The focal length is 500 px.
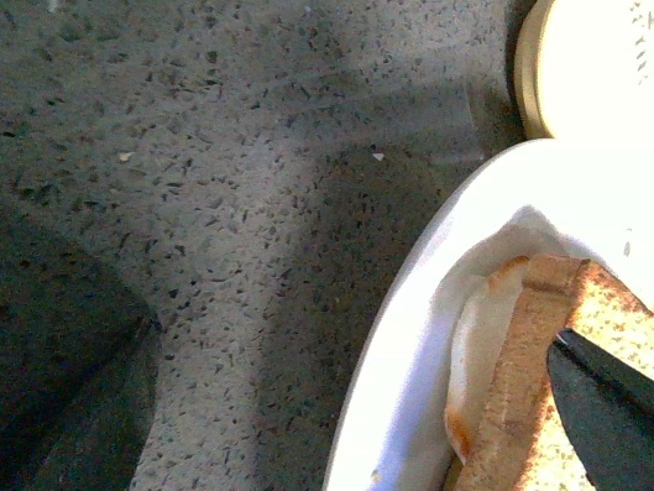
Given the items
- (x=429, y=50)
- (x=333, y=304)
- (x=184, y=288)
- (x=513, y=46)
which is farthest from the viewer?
(x=513, y=46)

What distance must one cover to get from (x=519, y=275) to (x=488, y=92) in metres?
0.07

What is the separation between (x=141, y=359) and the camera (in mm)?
93

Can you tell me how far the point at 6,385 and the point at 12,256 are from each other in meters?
0.02

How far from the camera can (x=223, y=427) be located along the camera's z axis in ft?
0.37

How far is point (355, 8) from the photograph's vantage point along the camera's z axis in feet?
0.43

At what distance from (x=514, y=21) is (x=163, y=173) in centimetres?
16.2

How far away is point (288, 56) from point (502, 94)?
110mm

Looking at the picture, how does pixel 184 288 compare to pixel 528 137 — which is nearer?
pixel 184 288

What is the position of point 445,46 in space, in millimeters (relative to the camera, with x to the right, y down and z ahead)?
(39, -65, 162)

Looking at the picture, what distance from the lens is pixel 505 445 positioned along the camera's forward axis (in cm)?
13.9

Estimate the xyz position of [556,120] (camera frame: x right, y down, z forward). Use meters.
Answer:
(0.096, -0.052, 0.209)

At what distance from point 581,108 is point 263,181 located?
0.20 meters

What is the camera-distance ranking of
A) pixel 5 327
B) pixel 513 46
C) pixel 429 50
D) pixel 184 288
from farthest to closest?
pixel 513 46
pixel 429 50
pixel 184 288
pixel 5 327

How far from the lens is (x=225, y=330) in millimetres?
112

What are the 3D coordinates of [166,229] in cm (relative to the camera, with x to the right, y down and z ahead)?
(-3.2, -0.3, 9.8)

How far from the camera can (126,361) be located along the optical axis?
86 millimetres

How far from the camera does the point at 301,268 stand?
0.13 metres

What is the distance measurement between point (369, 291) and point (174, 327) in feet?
0.20

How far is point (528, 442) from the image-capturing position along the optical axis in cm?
13.7

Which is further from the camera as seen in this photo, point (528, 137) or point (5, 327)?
point (528, 137)

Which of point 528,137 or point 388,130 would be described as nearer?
point 388,130

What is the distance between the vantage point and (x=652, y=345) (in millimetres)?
164
